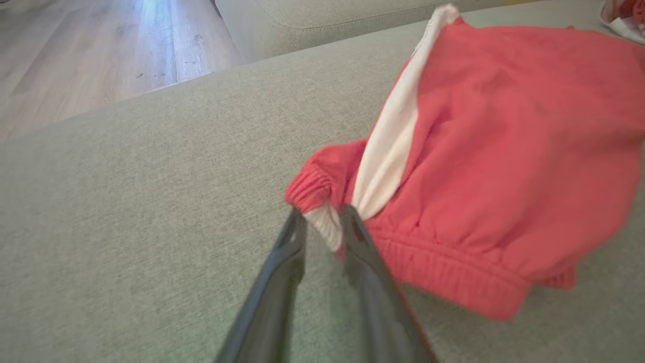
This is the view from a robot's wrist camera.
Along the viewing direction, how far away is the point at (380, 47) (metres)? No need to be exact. Roughly 0.26 metres.
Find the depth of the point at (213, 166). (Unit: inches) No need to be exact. Roughly 7 inches.
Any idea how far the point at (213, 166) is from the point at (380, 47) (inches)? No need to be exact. Roughly 9 inches.
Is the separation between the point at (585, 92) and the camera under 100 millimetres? No.
